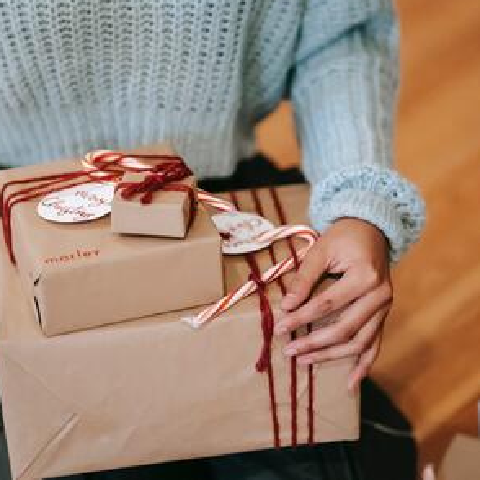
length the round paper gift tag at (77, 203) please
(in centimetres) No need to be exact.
Roughly 6 cm.

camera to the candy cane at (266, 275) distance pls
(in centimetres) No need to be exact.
Depth: 146 cm.

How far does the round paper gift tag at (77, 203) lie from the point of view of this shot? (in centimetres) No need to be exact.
I'd estimate 143 cm.

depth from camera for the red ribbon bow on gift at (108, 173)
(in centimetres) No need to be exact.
Close to 147 cm.

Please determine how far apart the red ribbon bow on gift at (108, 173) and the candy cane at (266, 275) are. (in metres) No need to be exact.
Estimated: 0.16 m.

